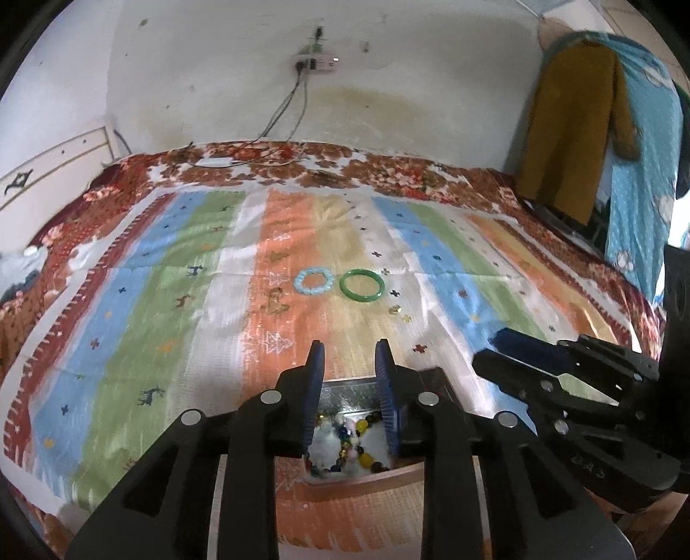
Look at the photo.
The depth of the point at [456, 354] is 33.5 cm.
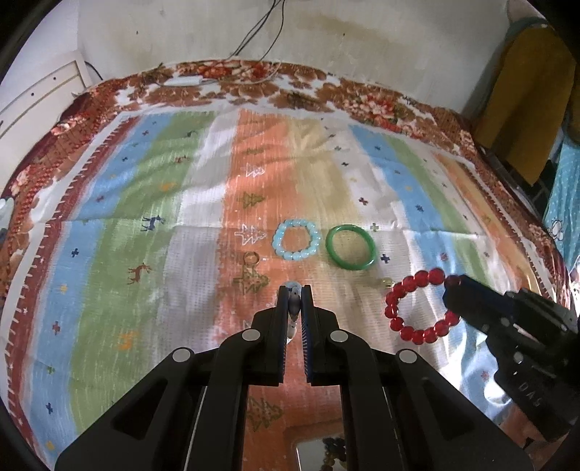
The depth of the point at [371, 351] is 6.7 cm.
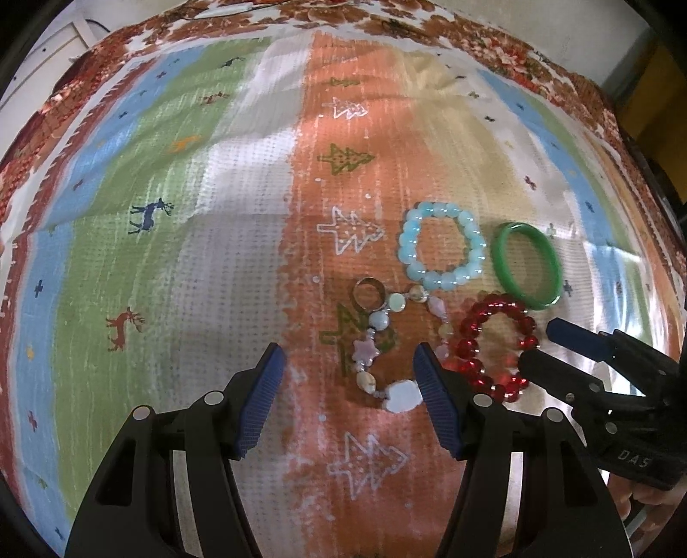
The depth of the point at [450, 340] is 14.3 cm.
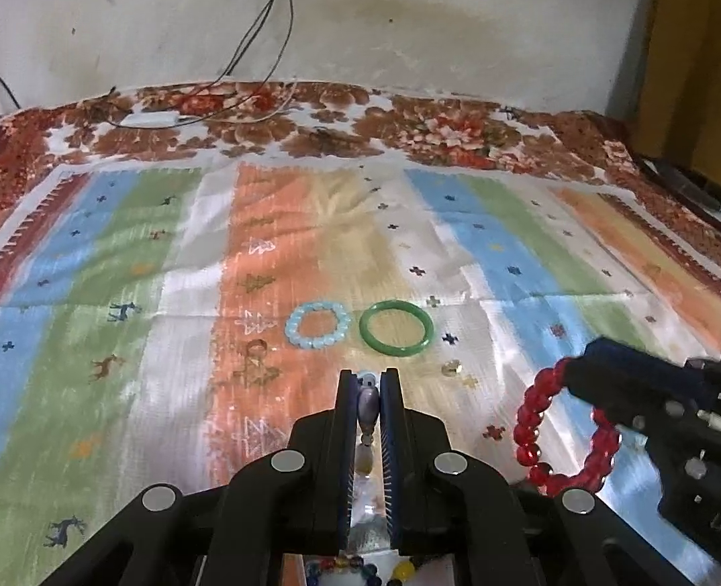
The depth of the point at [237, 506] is 6.5 cm.
